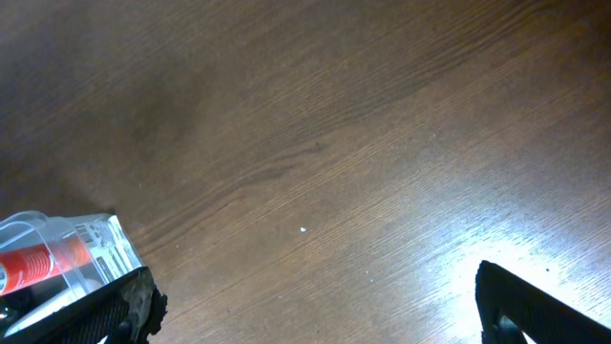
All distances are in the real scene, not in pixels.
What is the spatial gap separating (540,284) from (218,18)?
16.79 inches

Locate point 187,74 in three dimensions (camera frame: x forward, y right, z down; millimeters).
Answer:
(323, -120, -101)

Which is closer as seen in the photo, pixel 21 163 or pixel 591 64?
pixel 591 64

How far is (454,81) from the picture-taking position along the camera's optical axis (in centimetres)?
31.3

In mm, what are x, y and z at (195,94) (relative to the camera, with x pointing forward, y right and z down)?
(322, -112, -80)

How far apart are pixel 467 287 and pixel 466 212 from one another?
75 mm

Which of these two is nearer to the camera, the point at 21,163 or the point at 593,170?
the point at 593,170

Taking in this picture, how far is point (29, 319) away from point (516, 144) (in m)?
0.508

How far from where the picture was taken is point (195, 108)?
322 millimetres

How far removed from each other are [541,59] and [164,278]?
1.464 ft

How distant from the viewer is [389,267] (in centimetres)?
31.4

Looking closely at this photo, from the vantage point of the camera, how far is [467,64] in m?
0.312

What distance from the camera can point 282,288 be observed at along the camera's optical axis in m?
0.317

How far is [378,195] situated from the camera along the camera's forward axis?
1.032 ft

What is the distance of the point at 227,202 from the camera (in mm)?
320

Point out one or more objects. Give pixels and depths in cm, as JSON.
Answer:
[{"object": "container", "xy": [81, 250], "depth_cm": 24.9}]

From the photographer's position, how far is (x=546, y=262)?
30.8 centimetres
